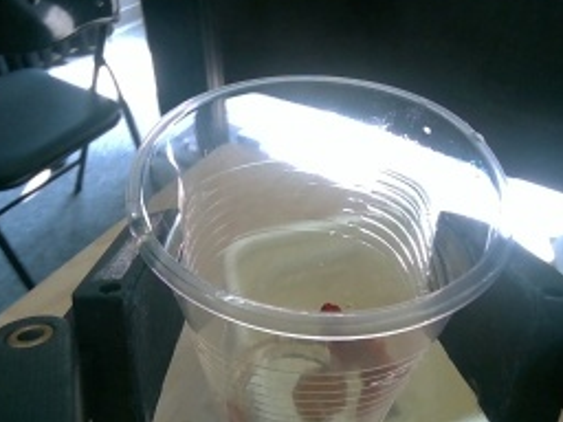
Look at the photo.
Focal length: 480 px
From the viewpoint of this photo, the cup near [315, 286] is 6 in away.
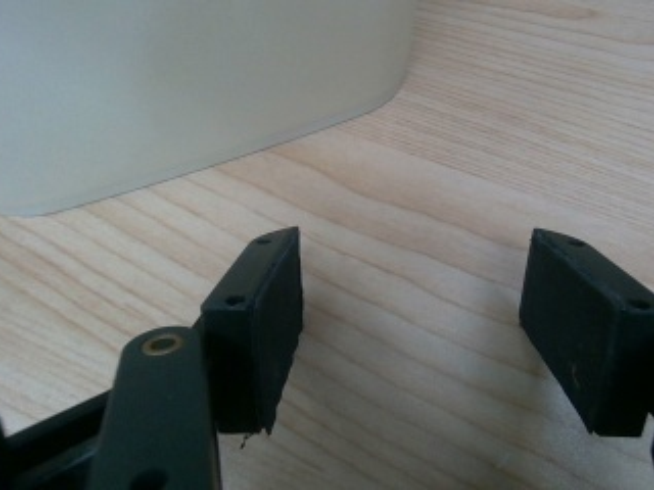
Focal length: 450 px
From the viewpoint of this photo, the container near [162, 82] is 4 in away.
